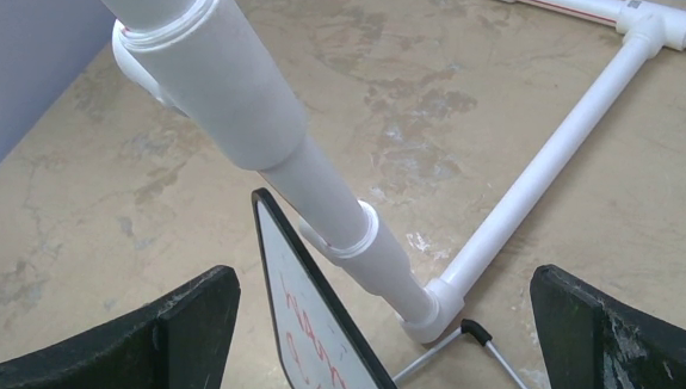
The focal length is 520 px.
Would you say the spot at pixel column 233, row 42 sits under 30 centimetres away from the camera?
Yes
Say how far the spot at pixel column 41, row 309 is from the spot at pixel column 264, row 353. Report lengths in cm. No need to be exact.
About 28 centimetres apart.
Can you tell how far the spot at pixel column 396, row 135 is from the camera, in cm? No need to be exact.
Its depth is about 54 centimetres.
